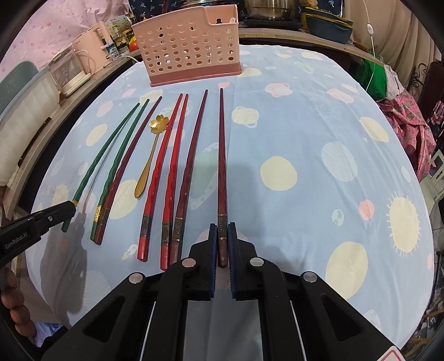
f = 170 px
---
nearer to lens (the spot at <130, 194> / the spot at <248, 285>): the spot at <248, 285>
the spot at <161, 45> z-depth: 0.209 metres
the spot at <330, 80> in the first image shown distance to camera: 0.239 metres
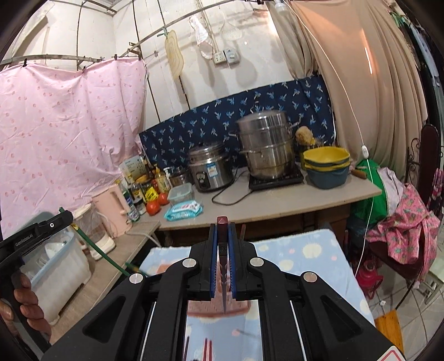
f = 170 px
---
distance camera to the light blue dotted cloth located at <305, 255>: 0.437 metres
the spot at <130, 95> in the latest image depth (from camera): 1.054 metres
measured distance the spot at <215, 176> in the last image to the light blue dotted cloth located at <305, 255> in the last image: 0.660 metres
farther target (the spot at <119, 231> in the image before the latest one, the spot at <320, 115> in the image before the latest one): the spot at <320, 115> in the image before the latest one
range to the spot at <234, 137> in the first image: 0.177 metres
